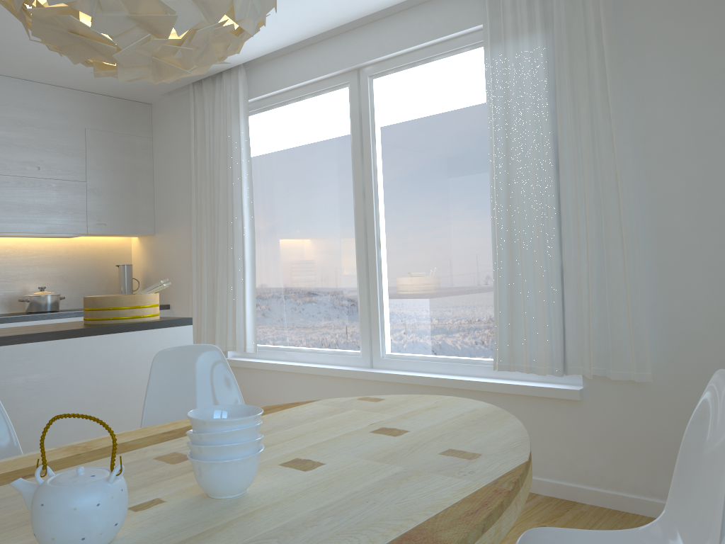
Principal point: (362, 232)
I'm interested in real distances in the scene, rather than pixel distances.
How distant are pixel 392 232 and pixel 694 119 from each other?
178cm

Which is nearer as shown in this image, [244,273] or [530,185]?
[530,185]

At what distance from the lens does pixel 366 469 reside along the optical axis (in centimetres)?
135

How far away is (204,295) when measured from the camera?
4804 millimetres

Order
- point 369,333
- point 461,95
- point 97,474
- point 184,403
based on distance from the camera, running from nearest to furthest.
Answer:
point 97,474, point 184,403, point 461,95, point 369,333

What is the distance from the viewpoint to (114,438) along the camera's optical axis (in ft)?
3.40

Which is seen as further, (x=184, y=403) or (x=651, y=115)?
(x=651, y=115)

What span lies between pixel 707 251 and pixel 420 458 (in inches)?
74.9

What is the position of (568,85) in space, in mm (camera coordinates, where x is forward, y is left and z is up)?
(3013, -992, 707)

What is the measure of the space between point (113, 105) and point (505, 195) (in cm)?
355

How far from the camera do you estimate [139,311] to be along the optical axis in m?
3.20

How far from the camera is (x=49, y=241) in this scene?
5128 mm

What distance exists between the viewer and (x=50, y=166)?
15.7 feet

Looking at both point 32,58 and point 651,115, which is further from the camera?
point 32,58

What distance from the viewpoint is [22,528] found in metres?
1.11

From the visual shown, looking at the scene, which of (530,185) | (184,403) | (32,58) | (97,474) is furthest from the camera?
(32,58)

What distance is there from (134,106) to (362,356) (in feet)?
10.00

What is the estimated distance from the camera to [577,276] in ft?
9.74

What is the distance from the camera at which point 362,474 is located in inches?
51.9

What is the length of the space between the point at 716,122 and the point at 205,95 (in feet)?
11.7

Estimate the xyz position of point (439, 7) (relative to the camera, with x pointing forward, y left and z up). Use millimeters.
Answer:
(3590, -440, 1289)

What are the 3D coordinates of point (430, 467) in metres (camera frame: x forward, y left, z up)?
(1.34, -0.15, -0.50)

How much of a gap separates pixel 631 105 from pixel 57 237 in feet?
14.2
